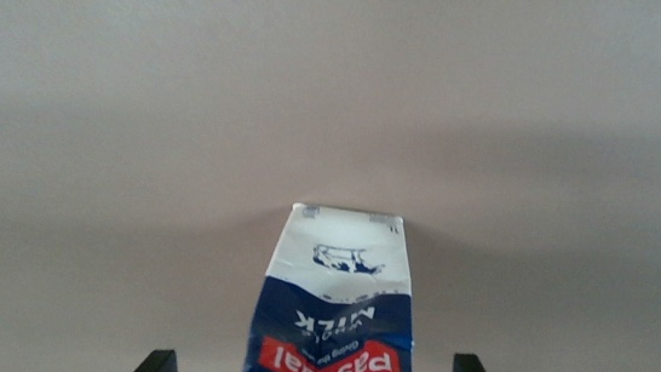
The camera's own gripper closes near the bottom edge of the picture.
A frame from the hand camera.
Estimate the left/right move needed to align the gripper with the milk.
0.7 cm right

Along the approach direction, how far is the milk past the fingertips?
0.8 cm

